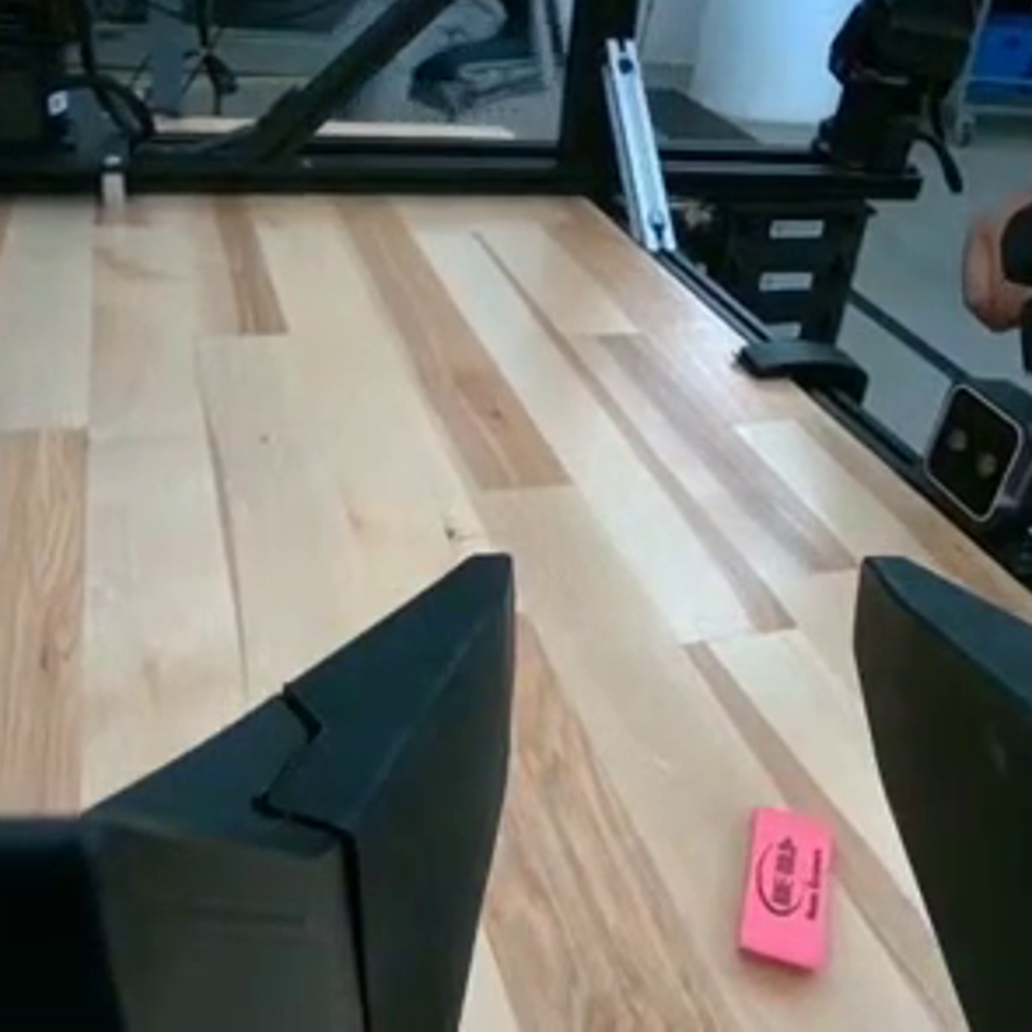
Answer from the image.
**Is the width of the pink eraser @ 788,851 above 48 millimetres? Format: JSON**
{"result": false}

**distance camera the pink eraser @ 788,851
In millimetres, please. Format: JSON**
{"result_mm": 281}

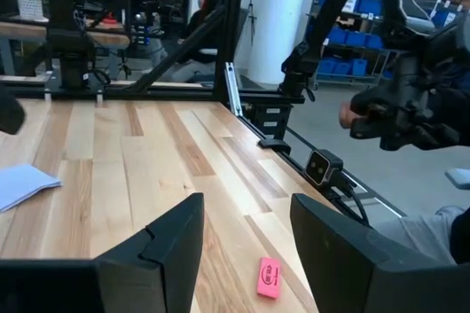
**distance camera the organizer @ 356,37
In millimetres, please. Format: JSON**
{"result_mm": 4067}

